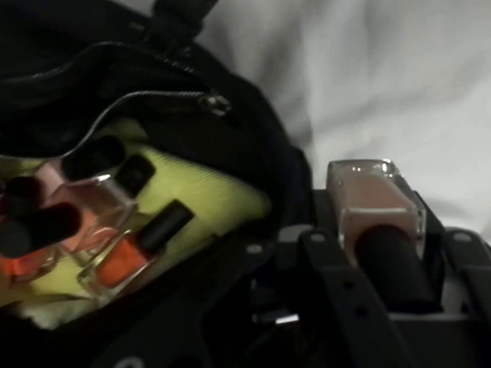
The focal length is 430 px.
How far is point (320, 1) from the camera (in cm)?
24.5
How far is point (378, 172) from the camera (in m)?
0.164
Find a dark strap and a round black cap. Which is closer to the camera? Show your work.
Dark strap: pixel (183, 3), depth: about 15.1 cm
Round black cap: pixel (29, 231), depth: about 22.3 cm
Compare the depths: 15.1 < 22.3
Closer: dark strap
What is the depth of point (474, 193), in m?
0.323
